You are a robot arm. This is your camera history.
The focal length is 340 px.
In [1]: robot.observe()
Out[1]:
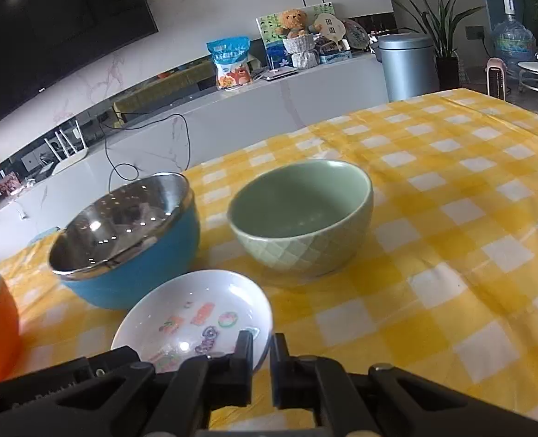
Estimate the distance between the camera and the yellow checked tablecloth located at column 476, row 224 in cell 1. 8.7 inches
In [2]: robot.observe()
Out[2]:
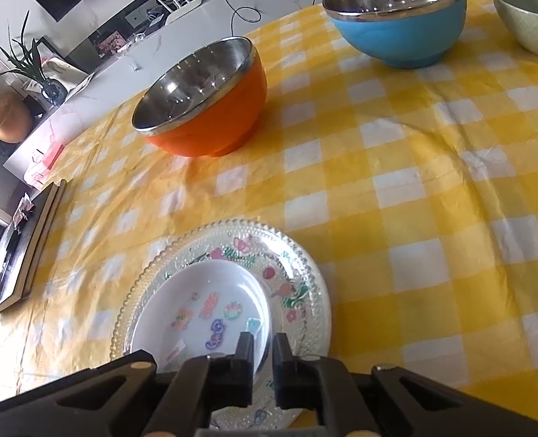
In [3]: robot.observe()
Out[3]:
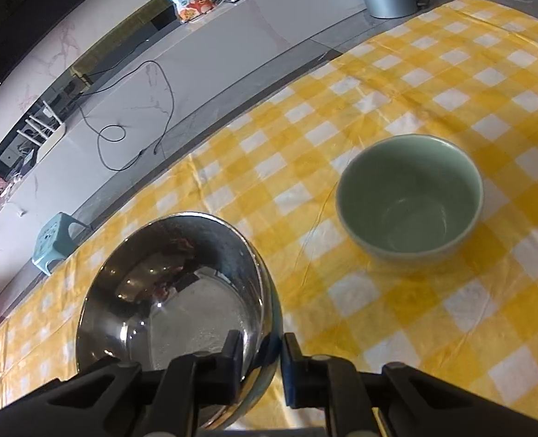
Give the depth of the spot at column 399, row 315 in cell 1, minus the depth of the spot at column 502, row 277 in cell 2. 1.6 inches
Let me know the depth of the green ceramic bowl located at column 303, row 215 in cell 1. 10.0 inches
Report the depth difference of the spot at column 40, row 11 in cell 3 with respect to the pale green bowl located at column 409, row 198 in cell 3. 28.0 inches
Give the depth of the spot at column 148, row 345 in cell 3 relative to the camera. 6.8 inches
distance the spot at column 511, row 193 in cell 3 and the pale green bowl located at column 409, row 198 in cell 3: 3.3 inches
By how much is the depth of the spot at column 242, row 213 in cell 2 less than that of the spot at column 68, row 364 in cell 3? 2.9 inches
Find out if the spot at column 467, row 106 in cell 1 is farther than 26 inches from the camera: no
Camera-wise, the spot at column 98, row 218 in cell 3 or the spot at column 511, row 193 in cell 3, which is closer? the spot at column 511, row 193 in cell 3
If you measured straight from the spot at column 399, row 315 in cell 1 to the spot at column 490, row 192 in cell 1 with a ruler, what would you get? 5.9 inches
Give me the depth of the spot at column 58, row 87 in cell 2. 61.1 inches
